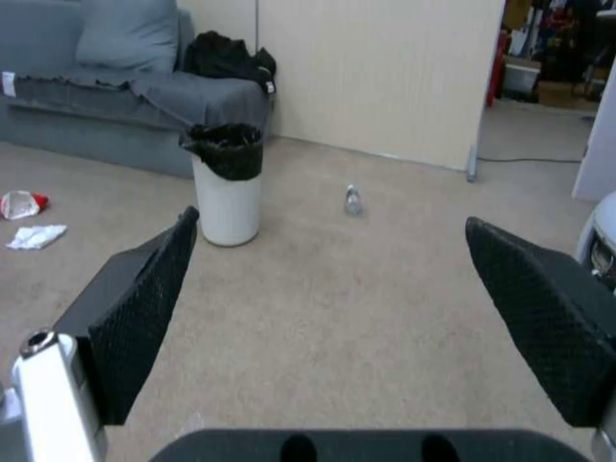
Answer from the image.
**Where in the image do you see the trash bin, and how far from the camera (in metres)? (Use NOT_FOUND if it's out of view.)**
(227, 187), 0.95 meters

